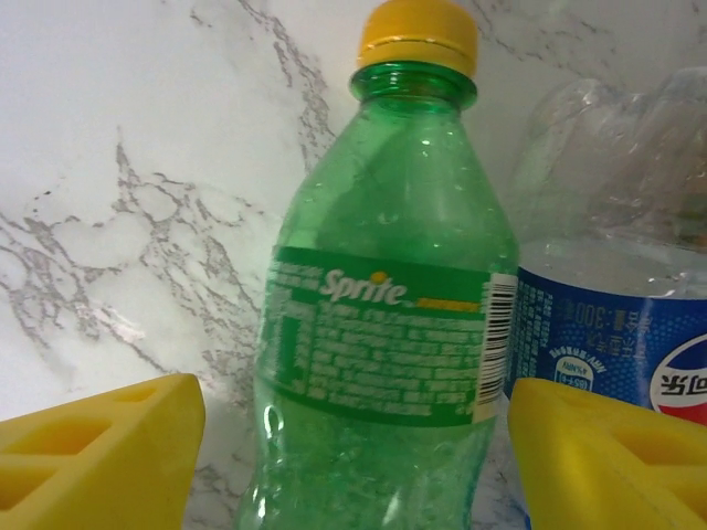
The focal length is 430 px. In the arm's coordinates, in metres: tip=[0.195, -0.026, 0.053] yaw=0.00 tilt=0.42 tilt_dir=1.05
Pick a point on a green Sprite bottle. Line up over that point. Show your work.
Green Sprite bottle: at (386, 331)
Spot straight below the gripper: (356, 397)
Error right in the image ≈ 0.004 m
Error up in the image ≈ 0.017 m
Image right, in the arm's axes = (cos(yaw), sin(yaw)) = (cos(0.00), sin(0.00)) = (1.000, 0.000)
Image up, in the arm's axes = (-sin(yaw), cos(yaw)) = (0.000, 1.000)
Move = error right × image right + error up × image up = 0.004 × (1.000, 0.000) + 0.017 × (0.000, 1.000) = (0.004, 0.017) m
Goal = tip + move = (0.195, -0.026) + (0.004, 0.017) = (0.199, -0.009) m
Distance to move = √(0.004² + 0.017²) = 0.017 m
Lined up before the move (within 0.02 m)? 0.017 < 0.02, so yes
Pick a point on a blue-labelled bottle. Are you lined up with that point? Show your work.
Blue-labelled bottle: at (619, 331)
Spot straight below the gripper: (356, 397)
Error right in the image ≈ 0.058 m
Error up in the image ≈ 0.014 m
Image right, in the arm's axes = (cos(yaw), sin(yaw)) = (cos(0.00), sin(0.00)) = (1.000, 0.000)
Image up, in the arm's axes = (-sin(yaw), cos(yaw)) = (0.000, 1.000)
Move = error right × image right + error up × image up = 0.058 × (1.000, 0.000) + 0.014 × (0.000, 1.000) = (0.058, 0.014) m
Goal = tip + move = (0.195, -0.026) + (0.058, 0.014) = (0.253, -0.012) m
Distance to move = √(0.058² + 0.014²) = 0.060 m
Lined up (within 0.02 m)? 0.060 ≥ 0.02, so no
